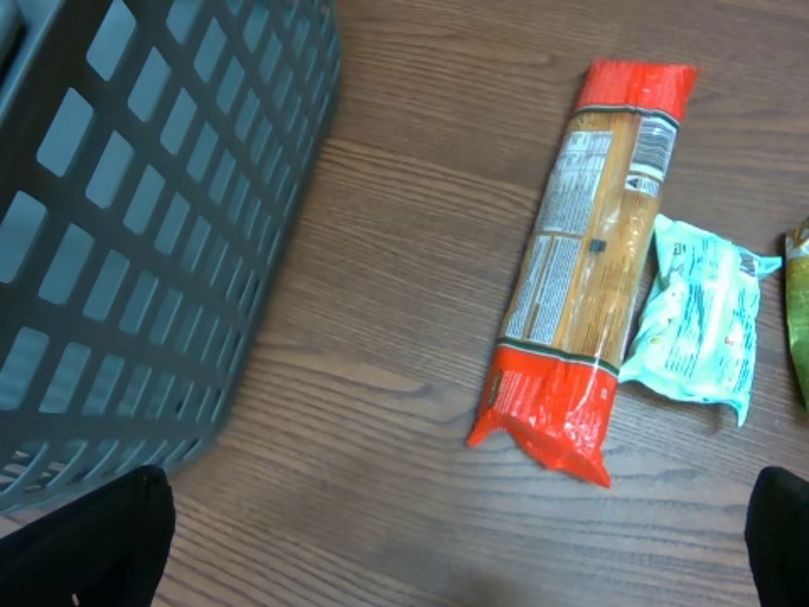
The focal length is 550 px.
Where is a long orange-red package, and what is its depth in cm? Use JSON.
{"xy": [551, 381], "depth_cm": 32.9}
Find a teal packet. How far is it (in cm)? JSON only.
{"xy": [690, 361], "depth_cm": 33.4}
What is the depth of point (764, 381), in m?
0.357
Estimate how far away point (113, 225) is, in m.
0.194
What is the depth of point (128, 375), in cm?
23.1
